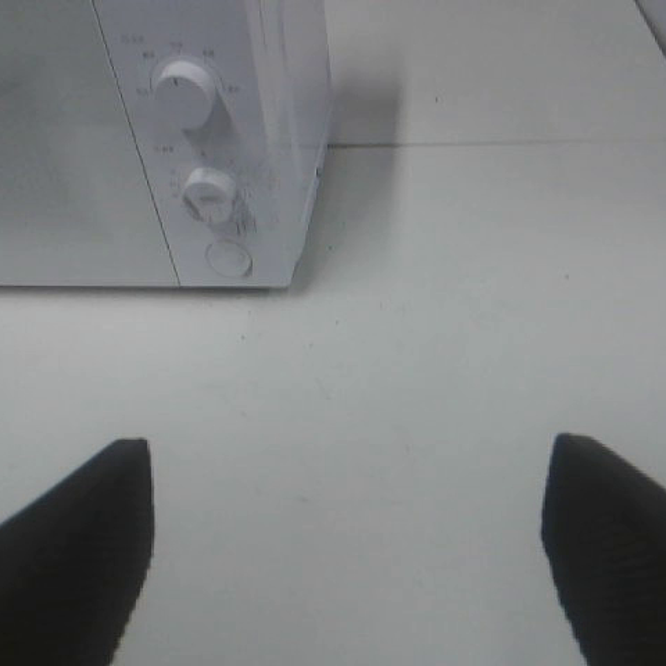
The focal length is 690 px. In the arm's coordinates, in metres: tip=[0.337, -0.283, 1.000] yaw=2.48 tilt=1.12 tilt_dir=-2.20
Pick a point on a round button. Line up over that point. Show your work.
Round button: pixel (185, 86)
Going straight down, the gripper lands: below the picture
Offset right in the picture ≈ -0.101 m
Offset up in the picture ≈ 0.330 m
Picture right, in the arm's axes = (cos(yaw), sin(yaw)) = (cos(2.48), sin(2.48)) = (-0.789, 0.614)
Picture up, in the arm's axes = (-sin(yaw), cos(yaw)) = (-0.614, -0.789)
Move = offset right × picture right + offset up × picture up = -0.101 × (-0.789, 0.614) + 0.330 × (-0.614, -0.789) = (-0.123, -0.322) m
Goal = tip + move = (0.337, -0.283) + (-0.123, -0.322) = (0.214, -0.605) m
Distance to move = √((-0.123)² + (-0.322)²) = 0.345 m
Lined up before moving (within 0.02 m)? 0.345 ≥ 0.02, so no
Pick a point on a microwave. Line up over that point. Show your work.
Microwave: pixel (101, 142)
Going straight down, the gripper lands: below the picture
Offset right in the picture ≈ -0.171 m
Offset up in the picture ≈ 0.348 m
Picture right, in the arm's axes = (cos(yaw), sin(yaw)) = (cos(2.48), sin(2.48)) = (-0.789, 0.614)
Picture up, in the arm's axes = (-sin(yaw), cos(yaw)) = (-0.614, -0.789)
Move = offset right × picture right + offset up × picture up = -0.171 × (-0.789, 0.614) + 0.348 × (-0.614, -0.789) = (-0.079, -0.380) m
Goal = tip + move = (0.337, -0.283) + (-0.079, -0.380) = (0.258, -0.663) m
Distance to move = √((-0.079)² + (-0.380)²) = 0.388 m
Lined up before moving (within 0.02 m)? 0.388 ≥ 0.02, so no
